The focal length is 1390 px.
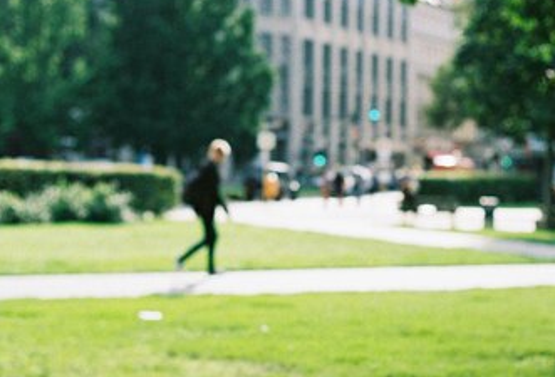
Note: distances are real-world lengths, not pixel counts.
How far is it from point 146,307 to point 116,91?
51.5 m

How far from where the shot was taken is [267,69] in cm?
6689

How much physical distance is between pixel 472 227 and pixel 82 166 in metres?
10.4

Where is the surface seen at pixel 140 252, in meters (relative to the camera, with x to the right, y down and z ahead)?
(-2.17, 1.01, 22.02)

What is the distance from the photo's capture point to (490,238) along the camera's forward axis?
1171 inches

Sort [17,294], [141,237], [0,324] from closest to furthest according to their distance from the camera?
1. [0,324]
2. [17,294]
3. [141,237]

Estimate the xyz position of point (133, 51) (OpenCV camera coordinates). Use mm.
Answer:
(-6614, -6305, 64171)

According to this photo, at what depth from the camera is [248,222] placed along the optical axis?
119ft

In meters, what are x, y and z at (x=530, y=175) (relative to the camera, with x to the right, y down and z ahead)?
(13.12, -0.70, 71.83)

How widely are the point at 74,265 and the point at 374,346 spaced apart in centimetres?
829

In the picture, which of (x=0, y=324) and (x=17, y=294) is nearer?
(x=0, y=324)

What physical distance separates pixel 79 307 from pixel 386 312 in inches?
119

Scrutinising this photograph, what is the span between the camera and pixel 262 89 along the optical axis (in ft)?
219

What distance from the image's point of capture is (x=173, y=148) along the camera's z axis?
66.0 m

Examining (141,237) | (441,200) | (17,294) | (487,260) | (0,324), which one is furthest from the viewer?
(441,200)

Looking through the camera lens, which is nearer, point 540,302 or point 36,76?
point 540,302

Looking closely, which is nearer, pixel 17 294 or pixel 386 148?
pixel 17 294

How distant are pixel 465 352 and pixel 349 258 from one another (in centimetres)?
1073

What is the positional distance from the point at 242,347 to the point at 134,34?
176 feet

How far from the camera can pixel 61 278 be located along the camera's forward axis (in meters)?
17.1

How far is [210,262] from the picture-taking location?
1827 cm

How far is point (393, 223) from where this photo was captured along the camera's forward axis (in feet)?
124

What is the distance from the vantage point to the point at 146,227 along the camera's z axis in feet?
101
